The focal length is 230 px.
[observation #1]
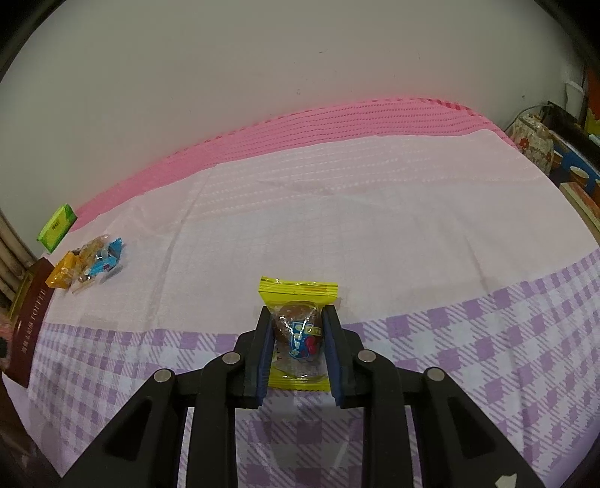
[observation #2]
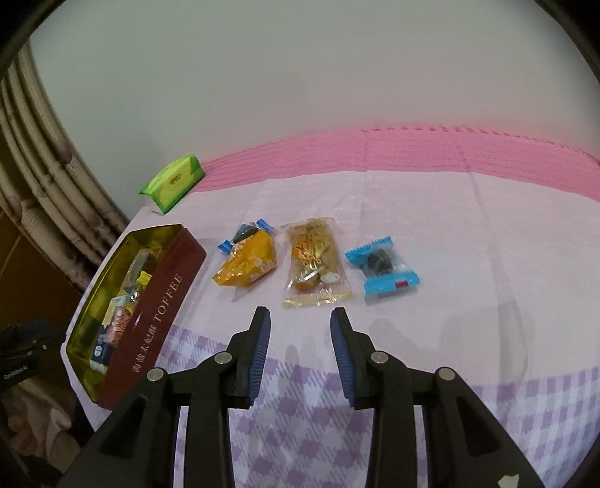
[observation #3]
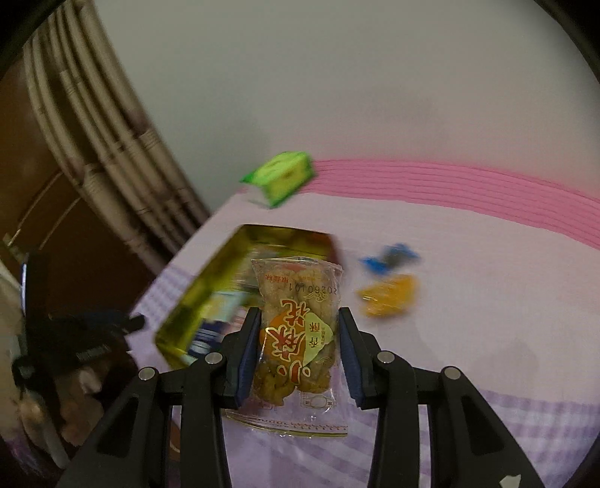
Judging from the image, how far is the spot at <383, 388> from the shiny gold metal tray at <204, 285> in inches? 12.3
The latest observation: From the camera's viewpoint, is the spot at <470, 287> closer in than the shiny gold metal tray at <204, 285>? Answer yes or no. Yes.
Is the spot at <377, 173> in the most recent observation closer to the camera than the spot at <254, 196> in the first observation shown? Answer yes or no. No.
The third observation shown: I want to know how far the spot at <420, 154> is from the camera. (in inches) 15.5
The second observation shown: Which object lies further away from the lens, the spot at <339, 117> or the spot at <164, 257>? spot at <339, 117>
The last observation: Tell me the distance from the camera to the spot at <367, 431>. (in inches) 6.1
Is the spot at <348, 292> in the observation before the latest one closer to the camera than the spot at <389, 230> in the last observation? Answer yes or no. Yes.
